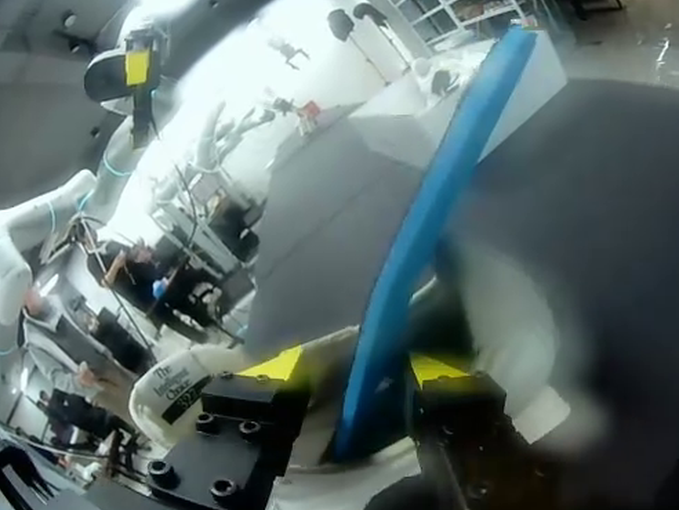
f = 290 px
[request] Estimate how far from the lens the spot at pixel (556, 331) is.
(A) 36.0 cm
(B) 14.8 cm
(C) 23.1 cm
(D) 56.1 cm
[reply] B
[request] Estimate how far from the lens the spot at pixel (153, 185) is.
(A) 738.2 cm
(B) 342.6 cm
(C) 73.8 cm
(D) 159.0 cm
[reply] D
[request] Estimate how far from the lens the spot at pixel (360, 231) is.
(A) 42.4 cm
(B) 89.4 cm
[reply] A
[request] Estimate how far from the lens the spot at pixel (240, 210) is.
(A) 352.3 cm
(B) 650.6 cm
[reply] A
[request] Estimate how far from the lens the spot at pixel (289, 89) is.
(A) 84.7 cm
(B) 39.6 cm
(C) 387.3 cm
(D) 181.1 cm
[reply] C
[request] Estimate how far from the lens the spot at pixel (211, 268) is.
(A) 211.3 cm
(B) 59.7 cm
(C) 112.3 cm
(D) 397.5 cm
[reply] A
